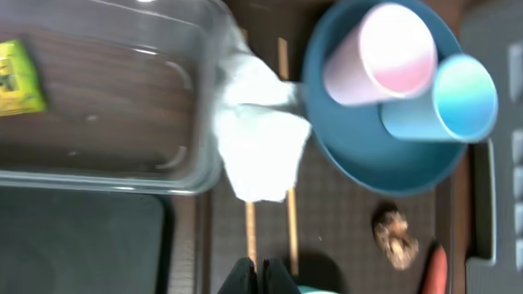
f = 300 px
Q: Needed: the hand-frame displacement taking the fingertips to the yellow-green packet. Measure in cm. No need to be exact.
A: left 20cm, up 3cm and forward 16cm
